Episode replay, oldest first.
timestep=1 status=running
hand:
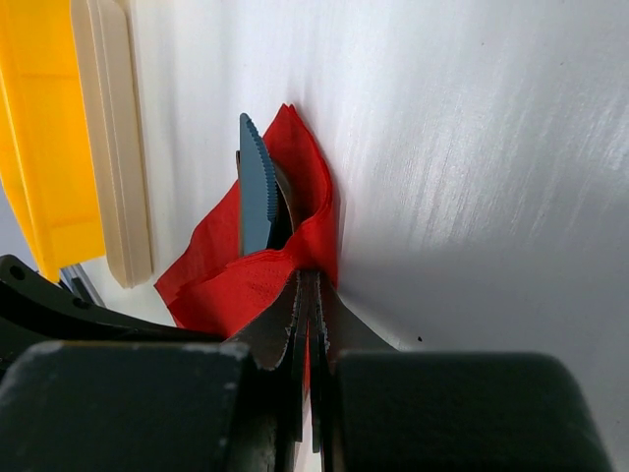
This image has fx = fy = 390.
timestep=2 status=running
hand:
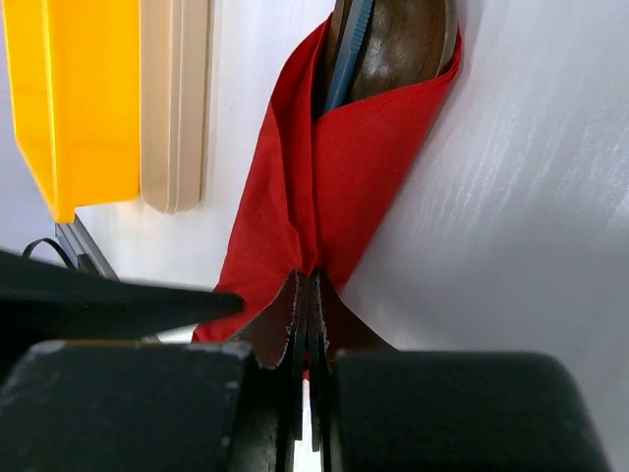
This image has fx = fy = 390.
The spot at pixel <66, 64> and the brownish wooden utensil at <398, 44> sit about 22.9 cm from each other.
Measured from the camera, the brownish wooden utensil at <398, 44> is 11.3 cm away.
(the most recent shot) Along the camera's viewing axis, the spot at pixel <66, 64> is 24.2 cm out.
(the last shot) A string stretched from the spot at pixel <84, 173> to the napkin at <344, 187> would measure 23.3 cm.
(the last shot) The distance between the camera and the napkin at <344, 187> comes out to 12.9 cm.
